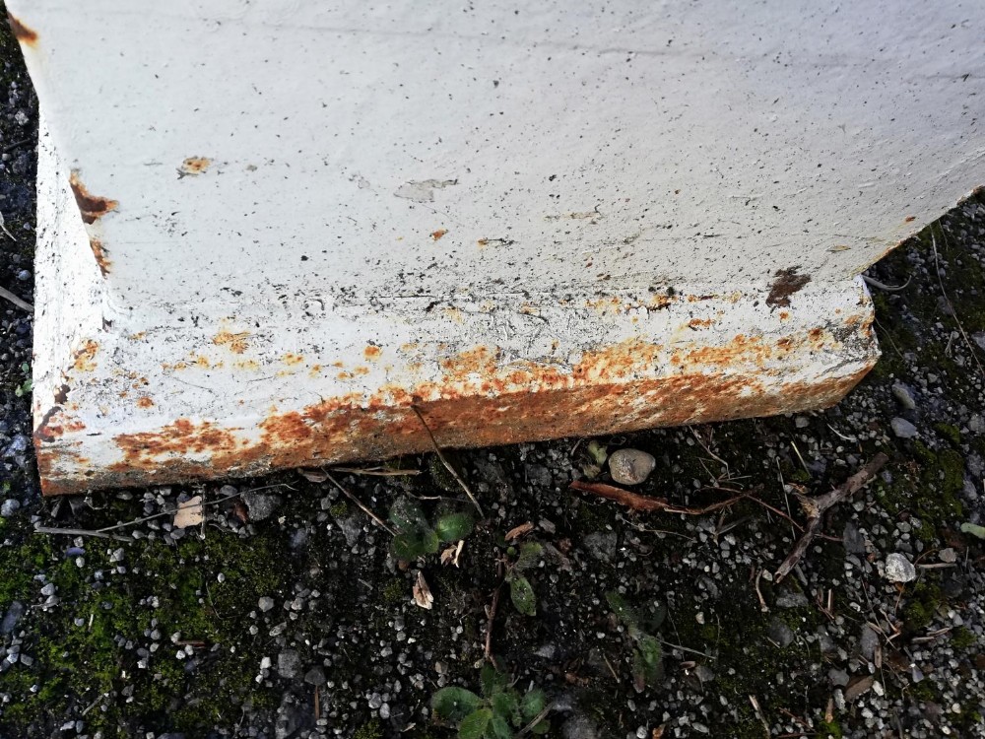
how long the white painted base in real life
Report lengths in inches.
10.9
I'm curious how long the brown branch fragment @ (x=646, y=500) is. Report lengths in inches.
2.5
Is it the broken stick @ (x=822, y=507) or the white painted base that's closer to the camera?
white painted base
